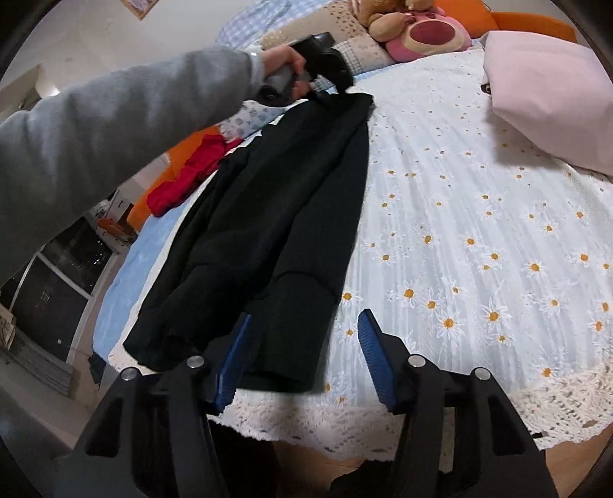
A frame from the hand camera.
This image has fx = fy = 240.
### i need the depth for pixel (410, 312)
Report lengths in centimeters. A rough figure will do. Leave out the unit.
15

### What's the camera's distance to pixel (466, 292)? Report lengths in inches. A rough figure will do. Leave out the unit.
5

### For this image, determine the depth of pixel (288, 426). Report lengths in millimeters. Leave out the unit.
142

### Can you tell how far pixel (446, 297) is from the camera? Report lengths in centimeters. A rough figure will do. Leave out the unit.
14

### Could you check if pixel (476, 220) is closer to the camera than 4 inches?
no

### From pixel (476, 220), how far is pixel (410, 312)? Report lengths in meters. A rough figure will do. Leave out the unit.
0.09

